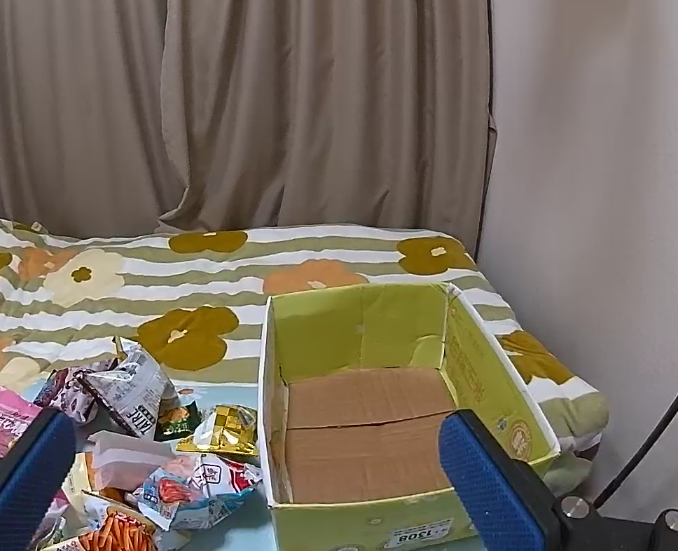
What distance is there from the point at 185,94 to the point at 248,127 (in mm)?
247

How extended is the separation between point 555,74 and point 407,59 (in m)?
0.548

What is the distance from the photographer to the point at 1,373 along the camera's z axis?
733mm

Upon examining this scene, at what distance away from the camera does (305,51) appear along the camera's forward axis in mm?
1313

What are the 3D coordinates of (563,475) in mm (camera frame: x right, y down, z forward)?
(456, 372, 688)

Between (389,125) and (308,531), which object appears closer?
(308,531)

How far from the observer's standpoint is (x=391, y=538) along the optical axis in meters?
0.315

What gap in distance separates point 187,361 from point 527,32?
1332 mm

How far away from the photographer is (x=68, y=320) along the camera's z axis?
38.24 inches

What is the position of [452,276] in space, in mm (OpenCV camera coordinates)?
(322, 2, 1188)

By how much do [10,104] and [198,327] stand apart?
128.2 cm

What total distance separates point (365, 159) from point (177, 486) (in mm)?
1372

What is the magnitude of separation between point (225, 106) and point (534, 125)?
102.1 cm

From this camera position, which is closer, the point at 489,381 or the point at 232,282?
the point at 489,381

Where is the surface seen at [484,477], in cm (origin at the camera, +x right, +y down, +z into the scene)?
(3.8, 4.9, 9.5)

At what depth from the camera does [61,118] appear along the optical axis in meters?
1.305

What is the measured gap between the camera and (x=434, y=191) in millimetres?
1582

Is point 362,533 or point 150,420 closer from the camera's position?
point 362,533

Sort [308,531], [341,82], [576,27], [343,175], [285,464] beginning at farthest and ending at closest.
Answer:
[343,175] > [341,82] > [576,27] > [285,464] > [308,531]

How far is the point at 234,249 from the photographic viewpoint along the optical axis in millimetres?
1332

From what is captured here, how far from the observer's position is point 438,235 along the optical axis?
1444mm

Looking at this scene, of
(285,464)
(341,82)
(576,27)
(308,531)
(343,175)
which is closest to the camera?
(308,531)

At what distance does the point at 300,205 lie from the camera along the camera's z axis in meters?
1.595
